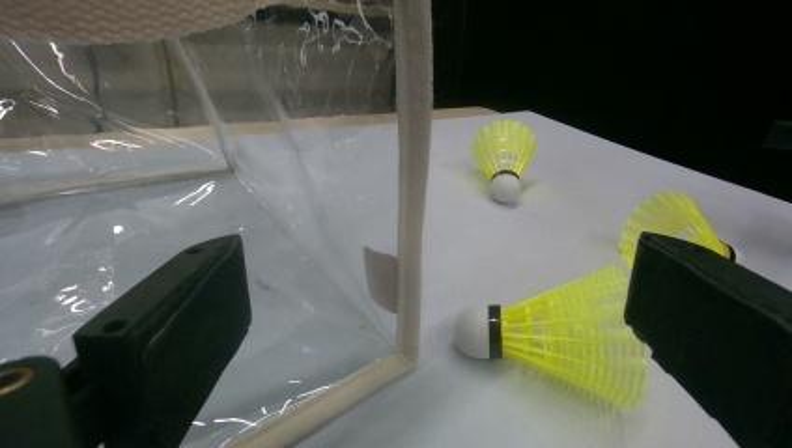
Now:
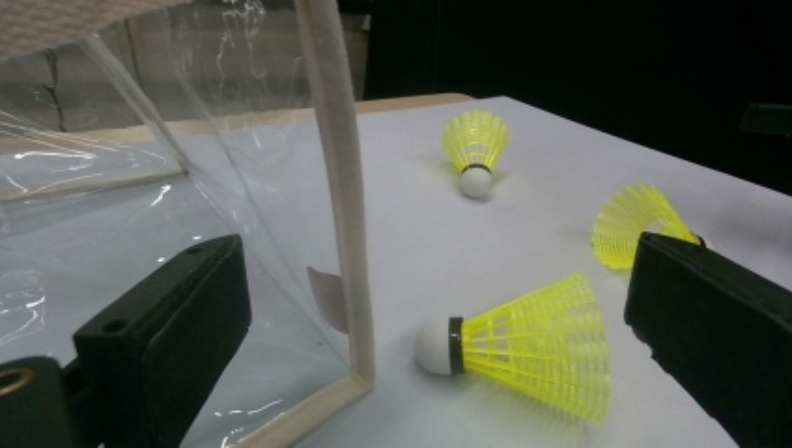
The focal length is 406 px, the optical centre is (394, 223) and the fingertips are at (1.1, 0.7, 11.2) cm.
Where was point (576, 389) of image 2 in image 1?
[612, 372]
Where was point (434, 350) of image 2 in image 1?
[474, 334]
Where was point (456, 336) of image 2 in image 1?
[496, 321]
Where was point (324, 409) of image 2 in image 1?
[368, 385]
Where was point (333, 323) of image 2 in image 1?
[382, 303]
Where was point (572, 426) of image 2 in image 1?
[606, 413]
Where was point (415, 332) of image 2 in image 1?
[454, 318]
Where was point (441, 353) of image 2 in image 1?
[481, 338]
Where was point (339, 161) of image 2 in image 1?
[410, 160]
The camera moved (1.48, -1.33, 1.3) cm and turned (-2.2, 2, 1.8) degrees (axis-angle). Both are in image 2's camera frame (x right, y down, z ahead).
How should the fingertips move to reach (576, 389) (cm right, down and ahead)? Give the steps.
Match in image 1: (612, 372)
Lens distortion: small
Corrected for the turn = (612, 372) rotated by (2.2, -2, -1.8) degrees = (596, 346)
Parallax in y = 346 - 389 = -43 px
Pixels from centre = 346 - 223 = 123 px
Depth = (focal length × move down - pixels from centre × move ahead) / parallax = (406 × (-1.33) - 123 × 1.3) / (-43) = (-539.98 - 159.9) / (-43) = -699.88 / (-43) = 16.3 cm
Right of the camera = (x - centre x) × depth / focal length = (576 - 394) × 16.3 / 406 = 7.3 cm
Down from the camera = (y - centre y) × depth / focal length = (389 - 223) × 16.3 / 406 = 6.7 cm
From the fingertips = (right, down, depth) - fingertips = (7.3, 6.7, 16.3) - (1.1, 0.7, 11.2) = (6.2, 6.0, 5.1) cm
Is that point where the fingertips would close? no
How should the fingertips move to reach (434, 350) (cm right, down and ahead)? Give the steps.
Match in image 1: (474, 334)
Lens distortion: small
Corrected for the turn = (474, 334) rotated by (2.2, -2, -1.8) degrees = (462, 314)
Parallax in y = 314 - 350 = -36 px
Pixels from centre = 314 - 223 = 91 px
Depth = (focal length × move down - pixels from centre × move ahead) / parallax = (406 × (-1.33) - 91 × 1.3) / (-36) = (-539.98 - 118.3) / (-36) = -658.28 / (-36) = 18.3 cm
Right of the camera = (x - centre x) × depth / focal length = (434 - 394) × 18.3 / 406 = 1.8 cm
Down from the camera = (y - centre y) × depth / focal length = (350 - 223) × 18.3 / 406 = 5.7 cm
From the fingertips = (right, down, depth) - fingertips = (1.8, 5.7, 18.3) - (1.1, 0.7, 11.2) = (0.7, 5.0, 7.1) cm
Is that point where the fingertips would close? no
